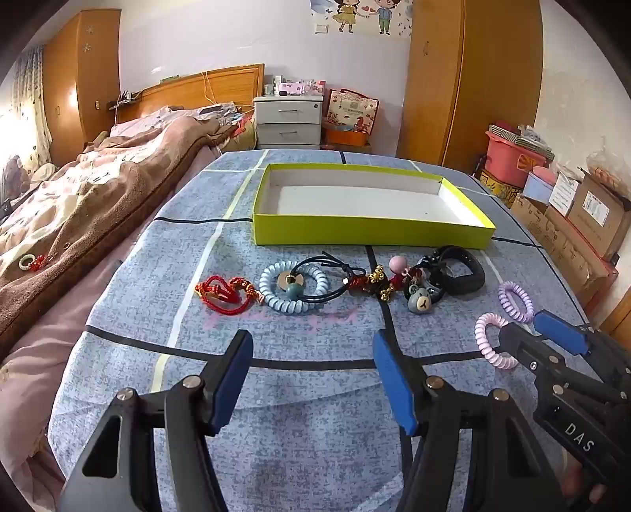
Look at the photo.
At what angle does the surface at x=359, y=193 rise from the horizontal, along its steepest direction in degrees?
roughly 1°
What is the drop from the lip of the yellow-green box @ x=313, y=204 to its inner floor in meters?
roughly 0.031 m
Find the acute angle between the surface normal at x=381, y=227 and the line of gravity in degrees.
roughly 89°
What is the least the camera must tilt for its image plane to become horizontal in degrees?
roughly 50°
